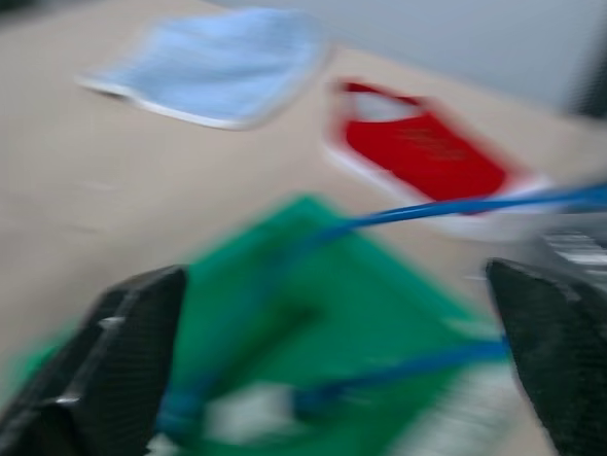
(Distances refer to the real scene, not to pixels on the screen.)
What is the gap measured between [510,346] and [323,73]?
0.42 m

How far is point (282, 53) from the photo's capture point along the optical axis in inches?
16.92

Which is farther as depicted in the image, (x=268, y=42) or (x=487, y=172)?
(x=268, y=42)

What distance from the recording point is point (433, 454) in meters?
0.16

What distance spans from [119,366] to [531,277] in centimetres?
7.9

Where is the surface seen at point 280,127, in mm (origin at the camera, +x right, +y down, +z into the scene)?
(-22, -96, 386)

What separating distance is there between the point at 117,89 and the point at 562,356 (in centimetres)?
46.4

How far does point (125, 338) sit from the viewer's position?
6.7cm

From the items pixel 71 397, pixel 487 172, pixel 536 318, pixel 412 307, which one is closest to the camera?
pixel 71 397

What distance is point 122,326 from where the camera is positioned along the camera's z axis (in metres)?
0.07

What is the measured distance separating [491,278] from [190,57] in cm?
42.8

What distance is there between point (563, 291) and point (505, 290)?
19 mm

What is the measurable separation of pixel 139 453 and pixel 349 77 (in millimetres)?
446

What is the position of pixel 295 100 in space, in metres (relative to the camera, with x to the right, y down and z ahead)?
(-0.008, -0.130, 0.415)

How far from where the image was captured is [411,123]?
32.0cm

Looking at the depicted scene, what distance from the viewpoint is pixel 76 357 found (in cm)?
6.1

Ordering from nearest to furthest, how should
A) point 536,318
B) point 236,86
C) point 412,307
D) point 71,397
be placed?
point 71,397 < point 536,318 < point 412,307 < point 236,86

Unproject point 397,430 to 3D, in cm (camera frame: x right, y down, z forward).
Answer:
(4.0, 8.5, 16.9)

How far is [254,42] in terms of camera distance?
0.44 m

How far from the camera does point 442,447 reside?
0.536 ft

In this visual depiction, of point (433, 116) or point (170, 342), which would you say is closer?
point (170, 342)

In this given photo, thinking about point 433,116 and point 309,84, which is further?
point 309,84

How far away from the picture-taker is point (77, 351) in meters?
0.06
